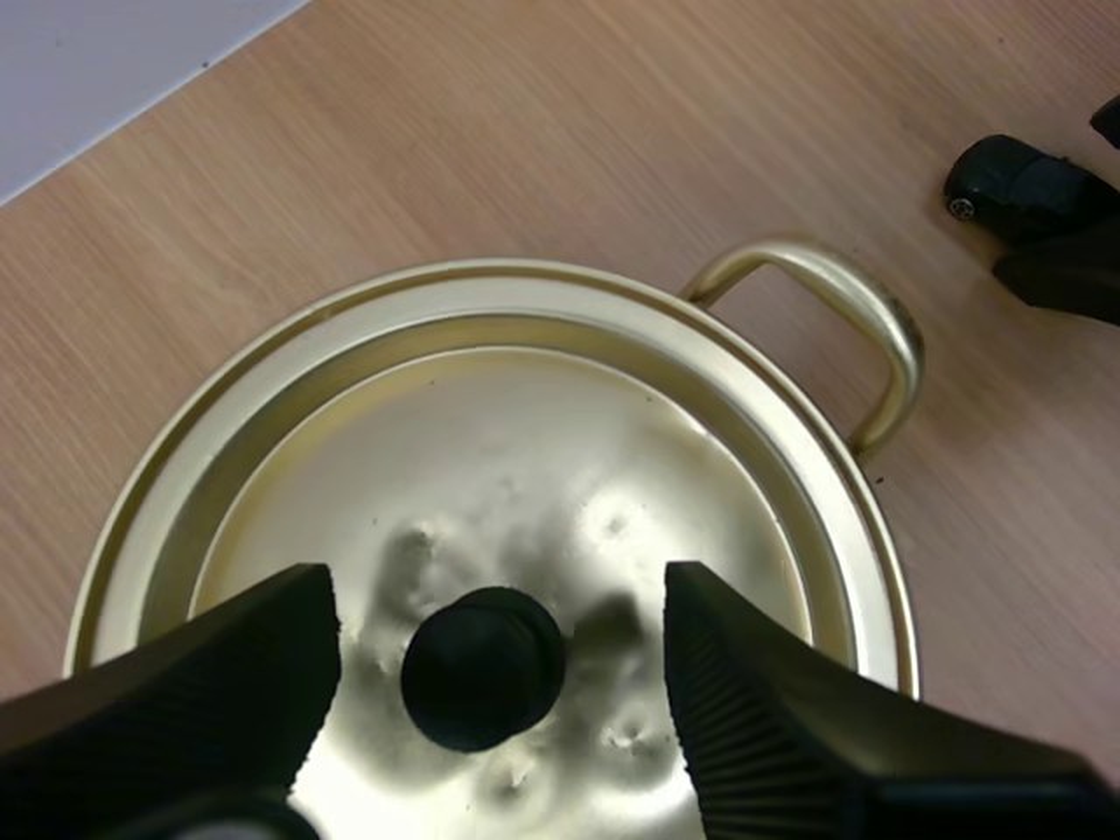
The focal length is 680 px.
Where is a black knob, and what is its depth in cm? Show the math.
Location: (482, 665)
Opposite edges: (449, 605), (516, 734)
Span in the image = √((516 - 449)² + (734 - 605)²) = 145 px
True span ≈ 2.5 cm
Distance from the camera = focal length · true span / span in the image = 680 · 2.5 / 145 = 11.7 cm
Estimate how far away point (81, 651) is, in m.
0.144
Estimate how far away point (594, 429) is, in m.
0.157
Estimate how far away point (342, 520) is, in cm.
15.5
